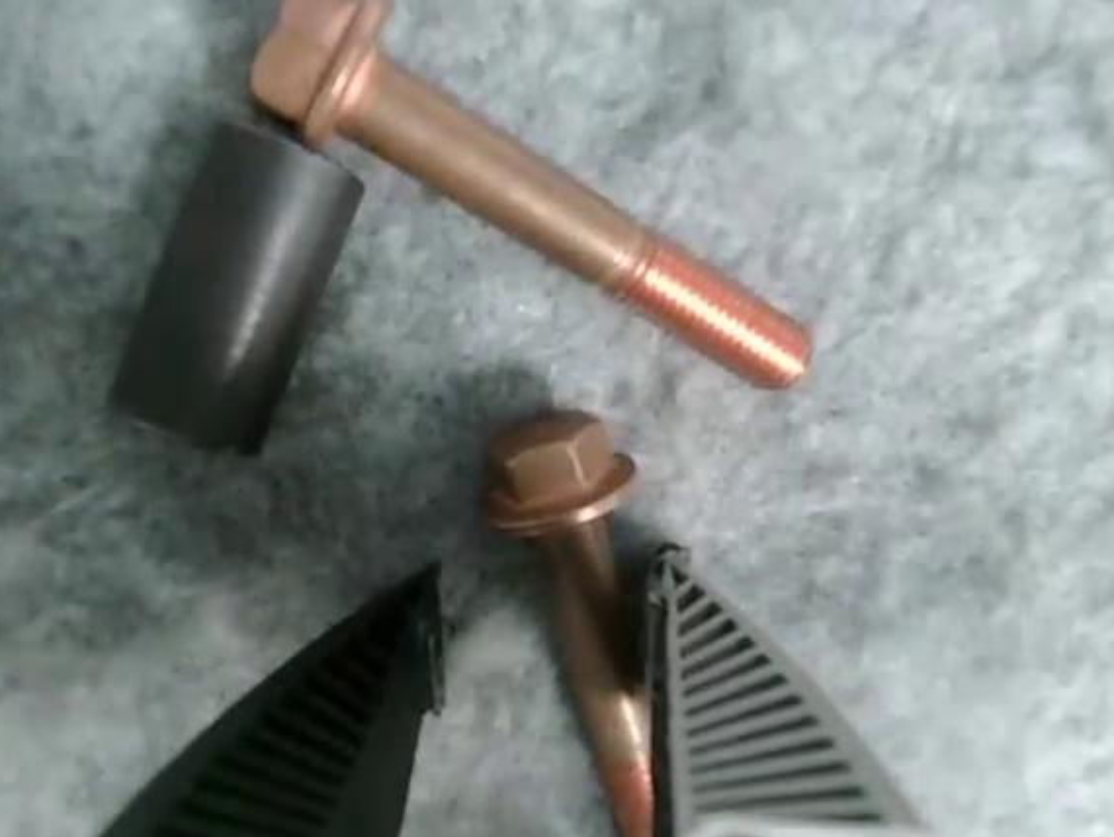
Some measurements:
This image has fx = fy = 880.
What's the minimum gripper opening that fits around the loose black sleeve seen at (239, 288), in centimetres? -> 1.8 centimetres
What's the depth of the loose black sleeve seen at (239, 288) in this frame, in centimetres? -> 9.6 centimetres
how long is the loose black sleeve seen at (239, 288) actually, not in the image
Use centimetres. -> 3.4 centimetres
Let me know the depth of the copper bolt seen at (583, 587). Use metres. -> 0.113 metres
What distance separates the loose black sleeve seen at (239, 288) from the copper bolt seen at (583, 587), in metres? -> 0.055 metres
